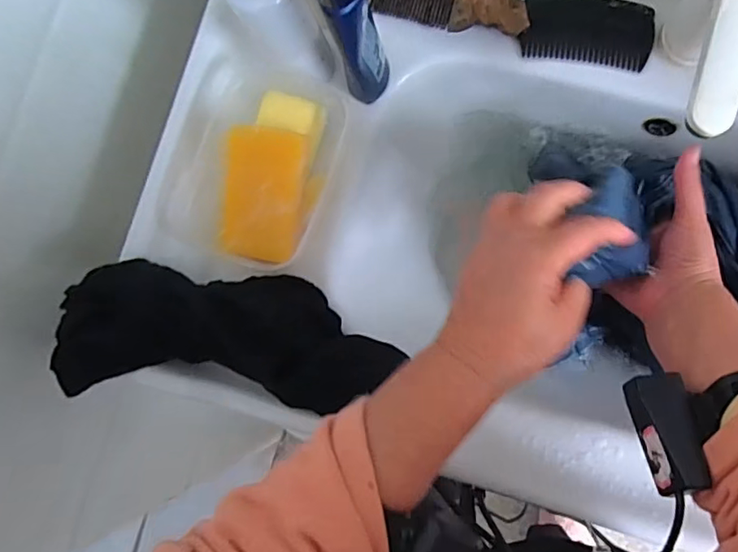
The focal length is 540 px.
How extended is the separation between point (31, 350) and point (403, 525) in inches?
16.39

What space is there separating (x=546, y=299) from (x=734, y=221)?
0.247 metres

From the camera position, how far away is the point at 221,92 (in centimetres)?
47.3

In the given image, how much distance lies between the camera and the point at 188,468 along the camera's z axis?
0.810m

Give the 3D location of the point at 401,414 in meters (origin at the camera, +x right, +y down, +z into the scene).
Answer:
(0.020, 0.076, 0.295)

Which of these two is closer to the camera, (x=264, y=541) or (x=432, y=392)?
(x=264, y=541)

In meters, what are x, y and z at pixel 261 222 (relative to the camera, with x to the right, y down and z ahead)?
(-0.079, -0.042, 0.434)

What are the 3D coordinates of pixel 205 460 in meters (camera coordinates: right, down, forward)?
(-0.227, 0.267, 0.828)

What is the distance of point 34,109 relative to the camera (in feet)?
1.575

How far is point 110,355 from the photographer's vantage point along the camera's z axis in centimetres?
46.2

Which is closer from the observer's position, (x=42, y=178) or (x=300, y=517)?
(x=300, y=517)

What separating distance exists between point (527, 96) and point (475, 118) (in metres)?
0.056

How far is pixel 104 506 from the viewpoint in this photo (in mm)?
711

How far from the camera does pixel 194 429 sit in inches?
31.33

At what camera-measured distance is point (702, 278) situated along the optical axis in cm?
35.0

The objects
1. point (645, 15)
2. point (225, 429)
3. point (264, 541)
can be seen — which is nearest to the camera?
point (264, 541)

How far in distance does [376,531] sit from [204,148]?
329 mm

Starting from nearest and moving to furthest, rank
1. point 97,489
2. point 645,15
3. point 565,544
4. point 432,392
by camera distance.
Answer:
point 432,392
point 565,544
point 645,15
point 97,489

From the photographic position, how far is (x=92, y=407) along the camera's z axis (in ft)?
2.096

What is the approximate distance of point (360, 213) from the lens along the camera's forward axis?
1.607 feet

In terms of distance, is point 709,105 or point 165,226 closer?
point 709,105

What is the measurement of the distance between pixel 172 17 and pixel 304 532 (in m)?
0.515

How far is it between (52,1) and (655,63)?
49.0 centimetres
